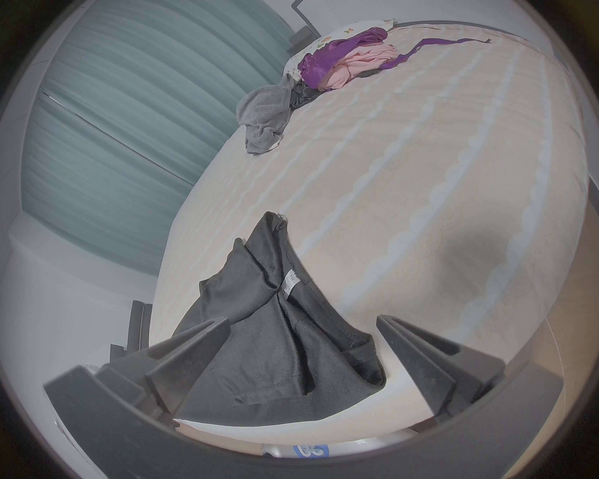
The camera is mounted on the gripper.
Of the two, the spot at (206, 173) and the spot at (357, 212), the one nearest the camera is the spot at (357, 212).
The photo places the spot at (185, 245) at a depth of 54.3 cm.
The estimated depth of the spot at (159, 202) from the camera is 135.3 cm.
